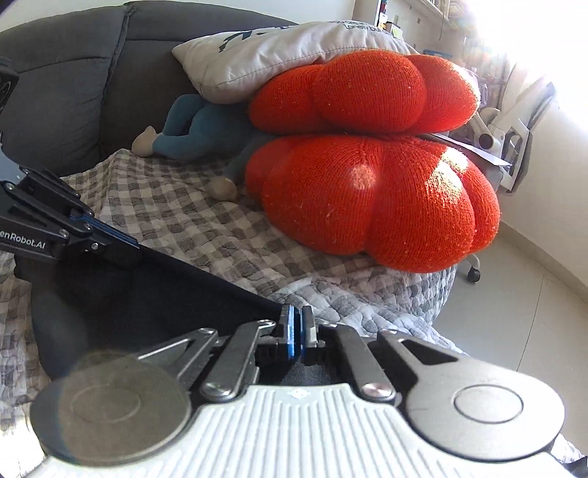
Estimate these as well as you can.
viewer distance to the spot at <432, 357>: 6.8 cm
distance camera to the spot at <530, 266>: 123.6 cm
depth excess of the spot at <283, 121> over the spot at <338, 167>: 8.0 cm
